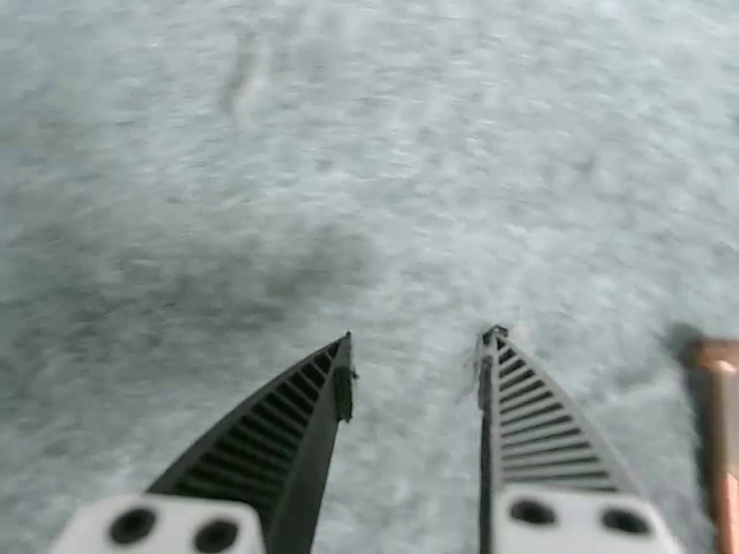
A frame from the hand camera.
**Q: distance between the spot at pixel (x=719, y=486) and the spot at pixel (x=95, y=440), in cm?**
21

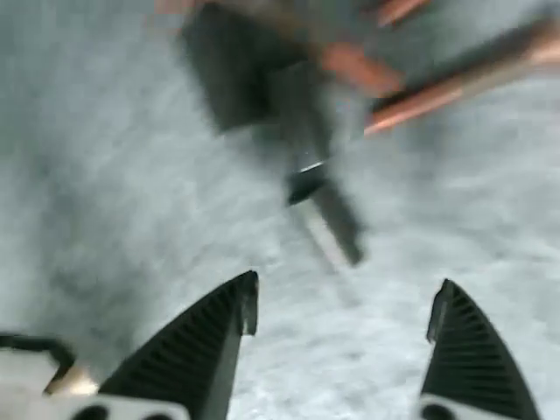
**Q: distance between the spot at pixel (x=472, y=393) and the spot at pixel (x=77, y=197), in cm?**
14

